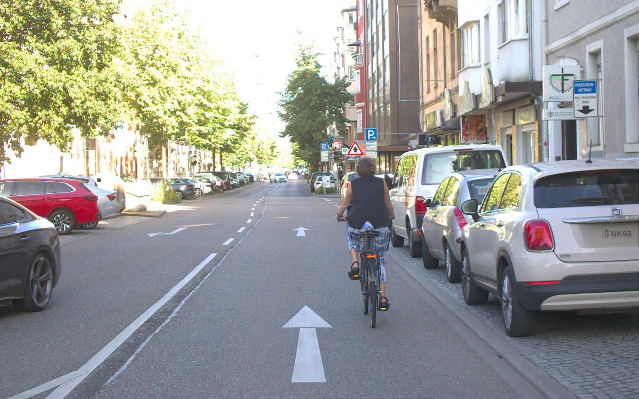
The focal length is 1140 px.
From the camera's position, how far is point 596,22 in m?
24.6

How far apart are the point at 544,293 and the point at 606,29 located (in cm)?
1496

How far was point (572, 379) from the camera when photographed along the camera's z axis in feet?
27.1

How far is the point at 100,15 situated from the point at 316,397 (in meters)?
32.8

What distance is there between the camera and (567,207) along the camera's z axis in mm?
9970

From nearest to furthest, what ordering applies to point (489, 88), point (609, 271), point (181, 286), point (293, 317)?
point (609, 271), point (293, 317), point (181, 286), point (489, 88)

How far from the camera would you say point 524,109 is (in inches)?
1310

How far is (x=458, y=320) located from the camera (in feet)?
39.0

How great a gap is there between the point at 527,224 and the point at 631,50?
42.5 feet

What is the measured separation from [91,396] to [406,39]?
69581 mm

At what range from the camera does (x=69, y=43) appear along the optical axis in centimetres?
3831

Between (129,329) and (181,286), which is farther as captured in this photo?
(181,286)

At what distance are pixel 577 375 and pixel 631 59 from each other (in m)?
14.7

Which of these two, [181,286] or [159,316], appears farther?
[181,286]

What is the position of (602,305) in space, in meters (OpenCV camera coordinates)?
(2.42, 0.93, 9.68)

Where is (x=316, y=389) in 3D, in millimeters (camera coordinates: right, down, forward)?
(-10, 1360, 8030)

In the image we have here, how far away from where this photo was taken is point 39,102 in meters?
38.0

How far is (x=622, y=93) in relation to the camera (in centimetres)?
2246

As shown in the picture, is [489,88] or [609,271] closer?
[609,271]

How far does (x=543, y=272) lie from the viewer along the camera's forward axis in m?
9.79

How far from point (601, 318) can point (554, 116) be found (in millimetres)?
18390

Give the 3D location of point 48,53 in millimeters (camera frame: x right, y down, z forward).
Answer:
(-8848, -4633, 37494)

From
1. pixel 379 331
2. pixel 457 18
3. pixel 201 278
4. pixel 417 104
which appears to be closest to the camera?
pixel 379 331
